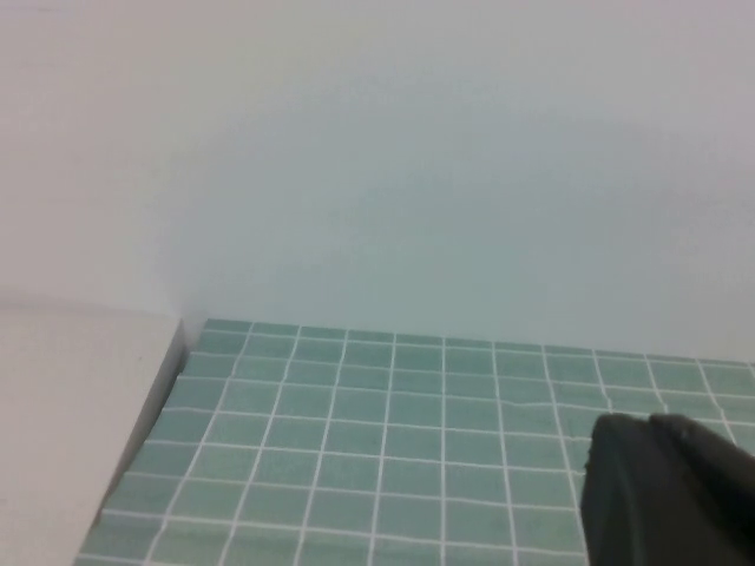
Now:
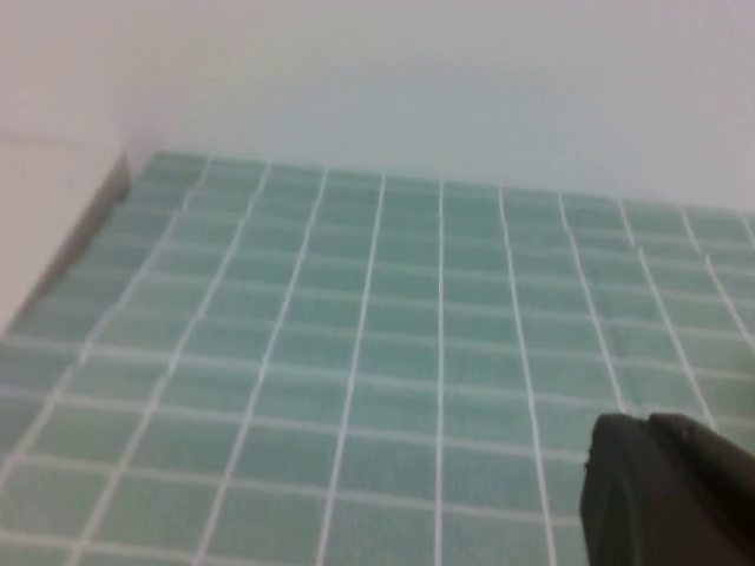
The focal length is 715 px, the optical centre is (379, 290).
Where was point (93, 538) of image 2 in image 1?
out of view
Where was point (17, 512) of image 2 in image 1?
out of view
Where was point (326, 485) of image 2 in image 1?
out of view
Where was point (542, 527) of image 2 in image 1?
out of view
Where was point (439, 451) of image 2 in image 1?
out of view
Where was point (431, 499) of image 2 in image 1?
out of view
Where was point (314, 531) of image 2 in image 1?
out of view
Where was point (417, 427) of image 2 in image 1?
out of view
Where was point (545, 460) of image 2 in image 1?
out of view
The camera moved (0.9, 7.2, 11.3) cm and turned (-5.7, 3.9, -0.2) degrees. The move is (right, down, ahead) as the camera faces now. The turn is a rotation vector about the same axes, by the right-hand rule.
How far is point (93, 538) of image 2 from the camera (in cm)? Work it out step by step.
In image 1: out of view, so can't triangulate
Estimated depth ≈ 30.4 cm
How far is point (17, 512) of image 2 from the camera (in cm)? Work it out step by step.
In image 1: out of view, so can't triangulate
Estimated depth ≈ 31.5 cm
